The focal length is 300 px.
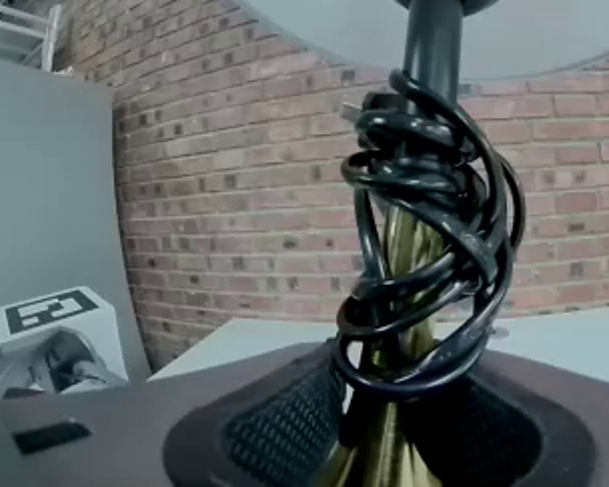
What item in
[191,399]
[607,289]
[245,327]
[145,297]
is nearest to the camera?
[191,399]

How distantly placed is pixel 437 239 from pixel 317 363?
1.97 inches

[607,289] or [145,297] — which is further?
[145,297]

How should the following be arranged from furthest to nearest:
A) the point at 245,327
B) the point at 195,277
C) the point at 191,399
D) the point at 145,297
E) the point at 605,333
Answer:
the point at 145,297 → the point at 195,277 → the point at 245,327 → the point at 605,333 → the point at 191,399

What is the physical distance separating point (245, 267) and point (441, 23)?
2.874 ft

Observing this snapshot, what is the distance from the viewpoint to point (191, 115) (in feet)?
2.88

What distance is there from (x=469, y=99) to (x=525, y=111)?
14.0 cm

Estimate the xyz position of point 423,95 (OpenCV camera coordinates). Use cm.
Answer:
(3.2, -4.1, 7.2)

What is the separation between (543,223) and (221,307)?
946 mm

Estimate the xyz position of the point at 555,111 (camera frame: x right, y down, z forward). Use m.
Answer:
(0.573, -0.295, 0.496)

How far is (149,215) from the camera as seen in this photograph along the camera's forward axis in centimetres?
102.6

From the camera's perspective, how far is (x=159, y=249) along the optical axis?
3.404 feet

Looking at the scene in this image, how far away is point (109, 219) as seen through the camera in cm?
97.2

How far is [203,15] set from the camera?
79.9 centimetres

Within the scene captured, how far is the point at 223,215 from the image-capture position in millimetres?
900

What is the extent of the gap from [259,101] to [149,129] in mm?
438

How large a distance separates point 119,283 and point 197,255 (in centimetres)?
31.8

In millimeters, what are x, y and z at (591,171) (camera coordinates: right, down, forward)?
(667, -148, 492)

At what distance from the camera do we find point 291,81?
0.73 meters

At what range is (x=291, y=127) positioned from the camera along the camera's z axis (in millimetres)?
761

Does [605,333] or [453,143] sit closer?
[453,143]

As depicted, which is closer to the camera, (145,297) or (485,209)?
(485,209)

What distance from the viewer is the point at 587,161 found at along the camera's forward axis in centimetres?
49.1
